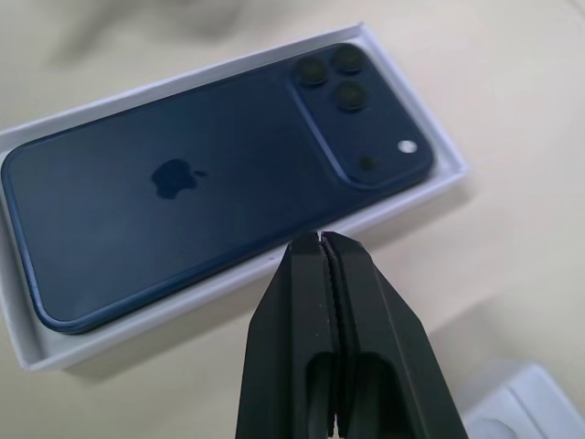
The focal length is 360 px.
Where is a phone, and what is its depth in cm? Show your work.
Position in the image: (134, 203)
Opposite edges: (19, 253), (391, 90)
Apparent size = sqrt((391 - 19)^2 + (253 - 90)^2) = 406 px
True size ≈ 15.9 cm
Depth = focal length * true size / apparent size = 360 * 15.9 / 406 = 14.1 cm
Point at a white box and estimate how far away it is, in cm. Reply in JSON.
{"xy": [43, 349], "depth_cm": 12.0}
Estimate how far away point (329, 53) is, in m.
0.16
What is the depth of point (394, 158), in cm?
14.8
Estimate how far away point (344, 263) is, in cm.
7.5
